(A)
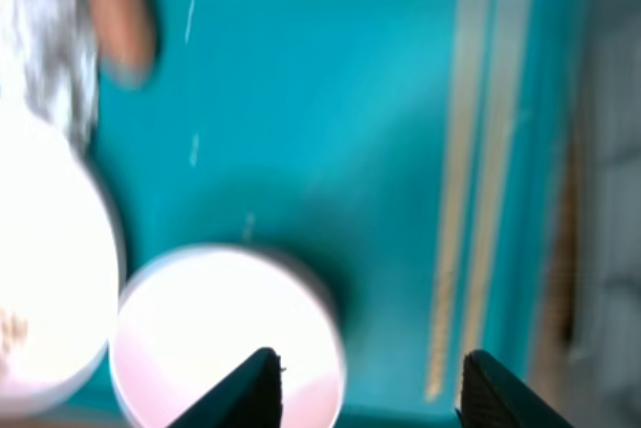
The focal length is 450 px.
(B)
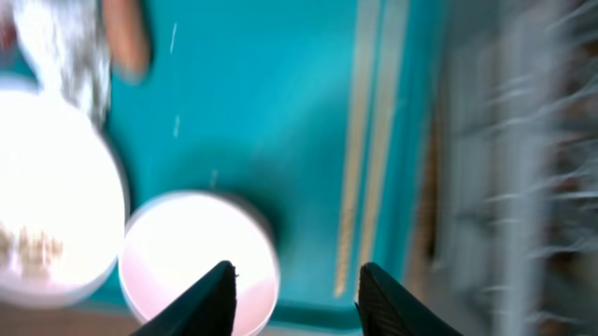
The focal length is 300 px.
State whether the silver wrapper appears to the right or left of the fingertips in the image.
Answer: left
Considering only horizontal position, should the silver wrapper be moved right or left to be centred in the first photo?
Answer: right
